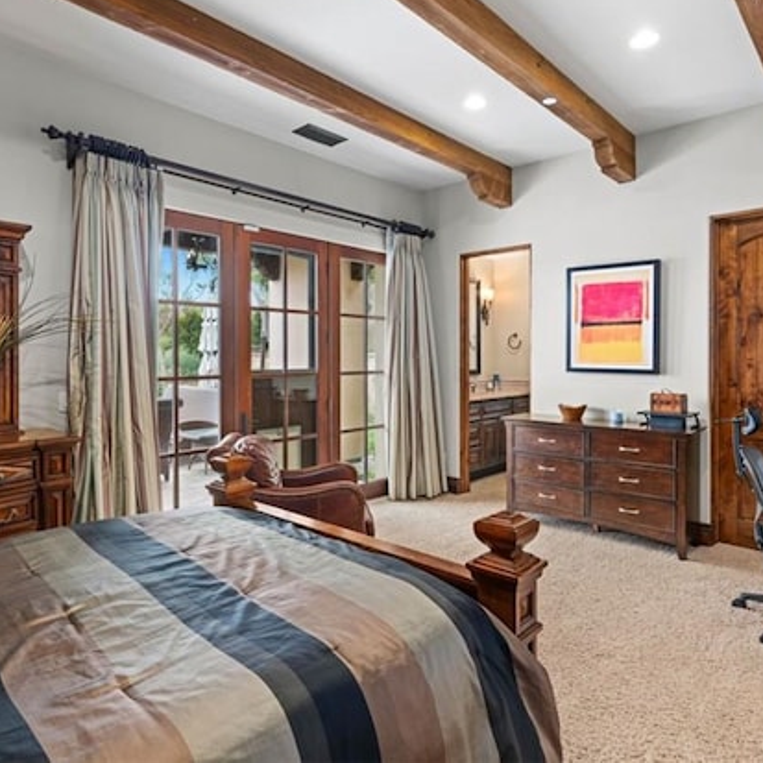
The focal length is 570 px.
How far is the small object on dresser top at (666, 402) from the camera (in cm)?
395.1
